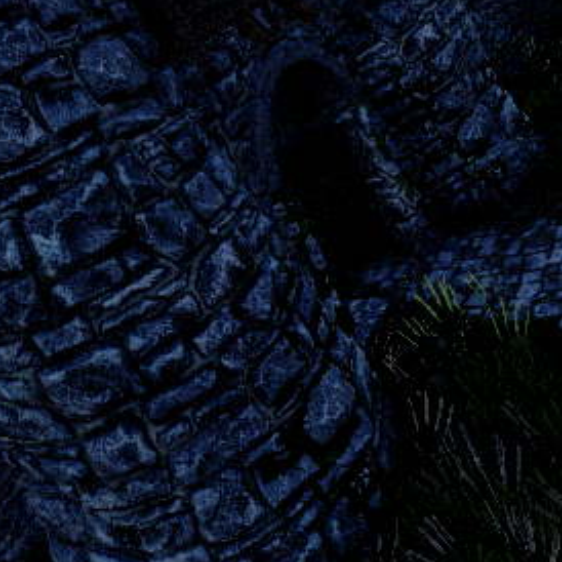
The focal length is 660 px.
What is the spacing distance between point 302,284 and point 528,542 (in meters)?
3.21

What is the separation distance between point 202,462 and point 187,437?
29cm

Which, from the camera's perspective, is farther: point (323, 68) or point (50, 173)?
point (323, 68)

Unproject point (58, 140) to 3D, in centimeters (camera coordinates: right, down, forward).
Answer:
(-194, -121, 535)

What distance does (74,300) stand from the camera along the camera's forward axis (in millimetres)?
5607

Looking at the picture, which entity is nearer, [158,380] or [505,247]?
[158,380]

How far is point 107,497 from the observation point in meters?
6.56

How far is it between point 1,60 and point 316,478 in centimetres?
506

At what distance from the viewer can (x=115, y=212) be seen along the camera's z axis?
18.3 feet

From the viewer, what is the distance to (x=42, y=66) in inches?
207

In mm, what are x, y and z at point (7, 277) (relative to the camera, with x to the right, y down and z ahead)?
(-2474, -24, 5627)

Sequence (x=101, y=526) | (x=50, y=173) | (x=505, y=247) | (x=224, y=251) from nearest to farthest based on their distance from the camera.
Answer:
(x=50, y=173) → (x=224, y=251) → (x=101, y=526) → (x=505, y=247)

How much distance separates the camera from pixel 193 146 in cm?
661

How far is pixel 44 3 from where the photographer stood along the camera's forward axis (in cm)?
534

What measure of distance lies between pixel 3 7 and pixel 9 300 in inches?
102

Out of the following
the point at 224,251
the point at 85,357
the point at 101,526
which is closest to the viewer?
the point at 85,357

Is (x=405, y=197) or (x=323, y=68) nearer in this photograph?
(x=323, y=68)

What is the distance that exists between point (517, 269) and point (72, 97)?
741 cm

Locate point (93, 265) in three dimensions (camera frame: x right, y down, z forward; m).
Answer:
(-1.68, -0.14, 5.64)

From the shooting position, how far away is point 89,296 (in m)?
5.65

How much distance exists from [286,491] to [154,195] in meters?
3.16

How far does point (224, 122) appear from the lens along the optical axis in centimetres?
833

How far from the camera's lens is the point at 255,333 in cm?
662
